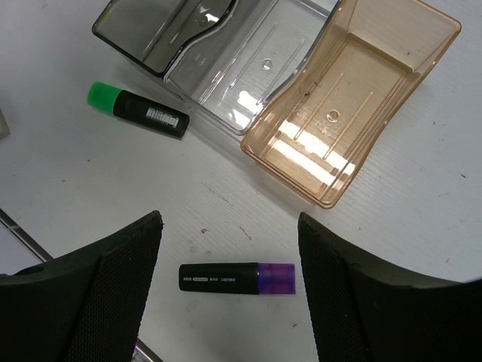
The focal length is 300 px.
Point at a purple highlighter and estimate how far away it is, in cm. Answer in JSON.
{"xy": [231, 278], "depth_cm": 25.8}
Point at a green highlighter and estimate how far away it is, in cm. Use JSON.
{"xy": [124, 105], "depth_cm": 28.6}
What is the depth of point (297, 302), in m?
0.263
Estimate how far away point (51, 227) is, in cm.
30.3
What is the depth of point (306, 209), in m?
0.268
